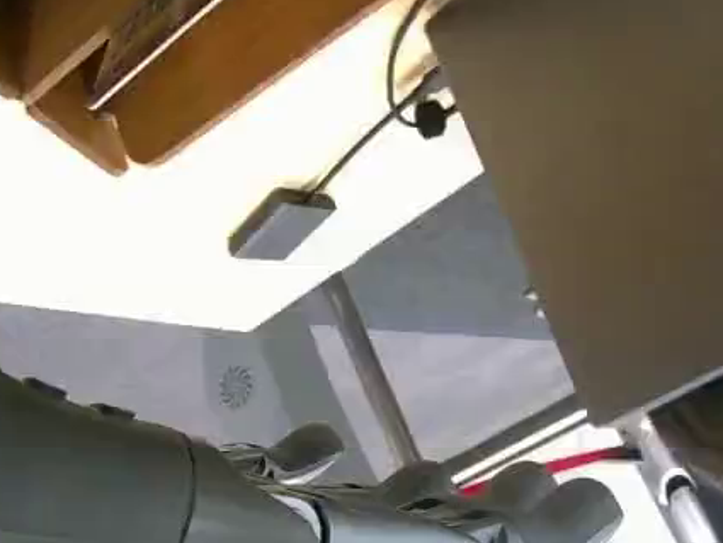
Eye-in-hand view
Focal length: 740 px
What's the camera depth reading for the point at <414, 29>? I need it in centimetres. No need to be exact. 40
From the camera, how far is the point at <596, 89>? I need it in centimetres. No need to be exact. 31
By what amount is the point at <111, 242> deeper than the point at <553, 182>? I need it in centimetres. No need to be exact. 18
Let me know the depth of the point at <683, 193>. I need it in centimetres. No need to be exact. 27
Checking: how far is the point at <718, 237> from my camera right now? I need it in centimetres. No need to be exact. 26
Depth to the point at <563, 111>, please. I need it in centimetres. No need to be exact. 32
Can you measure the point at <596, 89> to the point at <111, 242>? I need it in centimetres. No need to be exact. 32
